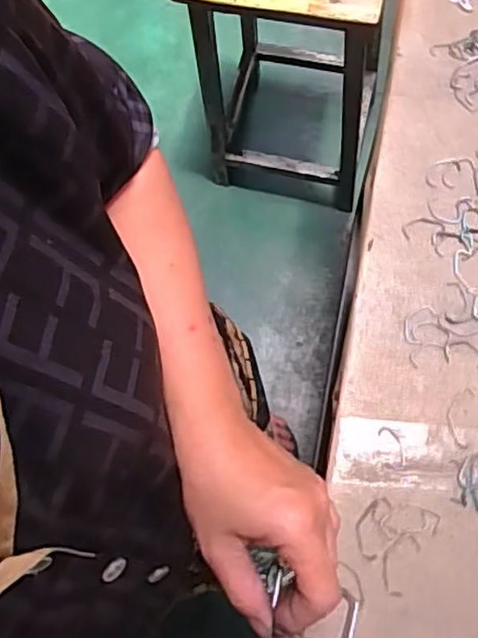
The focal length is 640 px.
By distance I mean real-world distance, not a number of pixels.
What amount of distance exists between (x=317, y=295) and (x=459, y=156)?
80.2cm

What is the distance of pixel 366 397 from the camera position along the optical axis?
0.528 m

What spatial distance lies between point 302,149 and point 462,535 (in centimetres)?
111.9

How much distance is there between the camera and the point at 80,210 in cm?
28.8

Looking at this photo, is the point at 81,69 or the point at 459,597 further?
the point at 459,597

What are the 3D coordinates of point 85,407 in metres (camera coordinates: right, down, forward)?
(-0.069, 0.037, 0.304)

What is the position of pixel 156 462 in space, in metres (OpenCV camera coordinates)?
(-0.044, 0.073, 0.369)

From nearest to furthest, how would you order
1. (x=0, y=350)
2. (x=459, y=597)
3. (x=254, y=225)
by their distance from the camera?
(x=0, y=350)
(x=459, y=597)
(x=254, y=225)

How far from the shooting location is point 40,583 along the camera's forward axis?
0.299m

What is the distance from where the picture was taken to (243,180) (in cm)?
144.8

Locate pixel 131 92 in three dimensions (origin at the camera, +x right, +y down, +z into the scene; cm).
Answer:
(-6.8, -14.3, 38.5)

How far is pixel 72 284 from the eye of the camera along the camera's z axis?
0.968ft

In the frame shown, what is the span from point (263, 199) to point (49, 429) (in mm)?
1189

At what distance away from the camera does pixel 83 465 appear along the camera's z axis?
0.310 metres

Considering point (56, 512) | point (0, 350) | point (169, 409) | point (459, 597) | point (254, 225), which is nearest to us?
point (0, 350)

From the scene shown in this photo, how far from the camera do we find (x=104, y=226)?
1.005 ft

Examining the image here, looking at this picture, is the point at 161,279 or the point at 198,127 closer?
the point at 161,279

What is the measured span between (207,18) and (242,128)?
0.542m

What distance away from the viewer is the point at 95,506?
326 mm

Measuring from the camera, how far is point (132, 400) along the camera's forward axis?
33.0cm

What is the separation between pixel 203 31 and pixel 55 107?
2.692ft

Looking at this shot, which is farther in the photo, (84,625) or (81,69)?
(84,625)

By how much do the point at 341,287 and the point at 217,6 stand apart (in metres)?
0.676
